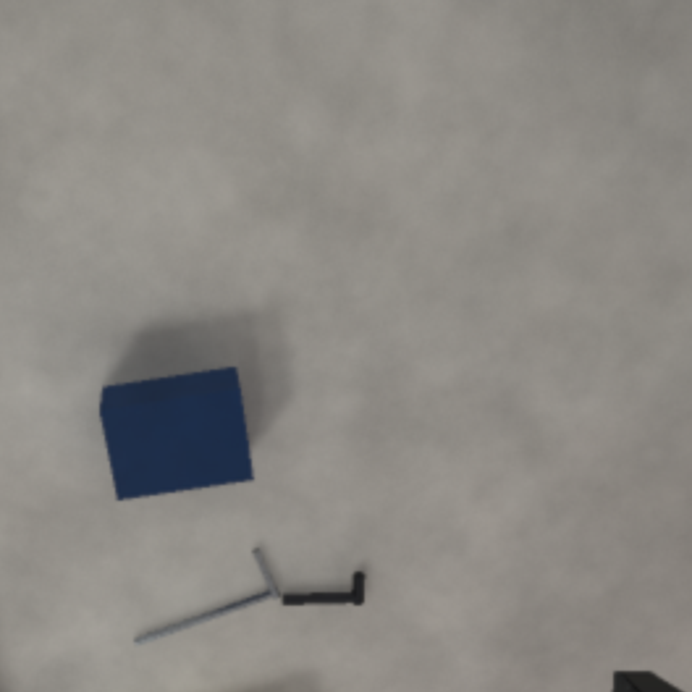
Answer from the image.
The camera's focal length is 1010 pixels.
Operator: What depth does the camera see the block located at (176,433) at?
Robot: 42.1cm
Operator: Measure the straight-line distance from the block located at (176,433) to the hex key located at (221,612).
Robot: 10.9cm
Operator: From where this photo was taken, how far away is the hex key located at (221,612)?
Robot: 48.0cm
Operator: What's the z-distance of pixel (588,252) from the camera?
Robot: 45.3cm
